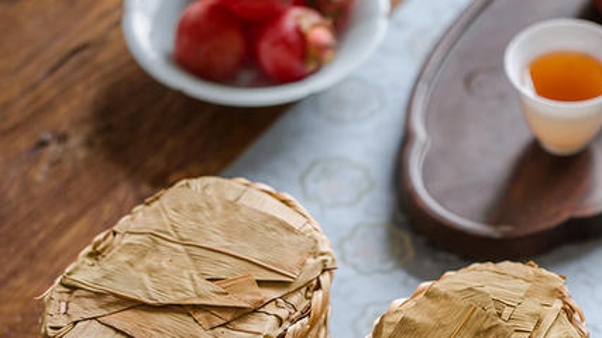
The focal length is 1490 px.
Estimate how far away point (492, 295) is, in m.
0.59
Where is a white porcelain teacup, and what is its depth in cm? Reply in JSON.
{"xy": [566, 114], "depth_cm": 68.4}
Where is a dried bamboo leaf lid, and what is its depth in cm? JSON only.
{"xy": [186, 285], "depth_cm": 59.8}
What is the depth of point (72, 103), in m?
0.79
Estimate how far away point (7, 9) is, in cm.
84.5
